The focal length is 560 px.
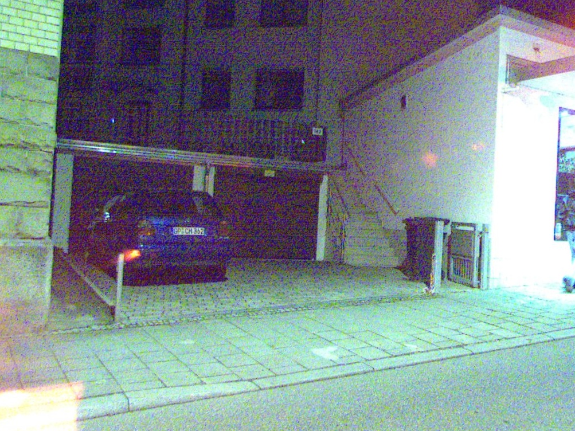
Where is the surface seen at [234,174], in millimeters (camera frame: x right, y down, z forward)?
(-1211, -920, 13140)

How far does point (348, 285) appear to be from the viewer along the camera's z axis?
330 inches

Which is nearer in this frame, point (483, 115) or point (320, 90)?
point (483, 115)

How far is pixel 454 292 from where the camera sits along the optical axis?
321 inches

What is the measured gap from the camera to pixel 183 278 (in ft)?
28.3

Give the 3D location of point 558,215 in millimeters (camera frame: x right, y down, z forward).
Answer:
(4338, -5, 8904)

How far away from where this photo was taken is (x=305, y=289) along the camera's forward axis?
8.09 metres

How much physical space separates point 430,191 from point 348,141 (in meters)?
5.49

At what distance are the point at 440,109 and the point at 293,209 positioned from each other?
4500 millimetres

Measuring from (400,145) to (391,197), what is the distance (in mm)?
1164

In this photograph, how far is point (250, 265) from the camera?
35.0 feet

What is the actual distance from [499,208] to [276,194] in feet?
19.2

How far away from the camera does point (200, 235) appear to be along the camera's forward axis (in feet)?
27.3

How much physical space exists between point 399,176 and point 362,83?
3217mm

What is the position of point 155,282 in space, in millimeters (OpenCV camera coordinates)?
(-1914, 924, 8293)

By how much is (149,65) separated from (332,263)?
11322 mm

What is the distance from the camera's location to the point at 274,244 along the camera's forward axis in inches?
531

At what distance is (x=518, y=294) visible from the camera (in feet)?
26.7

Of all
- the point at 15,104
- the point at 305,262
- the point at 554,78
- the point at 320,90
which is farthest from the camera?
the point at 320,90

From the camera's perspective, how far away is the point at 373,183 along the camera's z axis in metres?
13.8

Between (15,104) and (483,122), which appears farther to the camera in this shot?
(483,122)

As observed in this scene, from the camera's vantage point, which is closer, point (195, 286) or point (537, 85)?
point (195, 286)

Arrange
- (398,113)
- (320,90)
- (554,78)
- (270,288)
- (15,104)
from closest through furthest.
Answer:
(15,104) → (270,288) → (554,78) → (398,113) → (320,90)
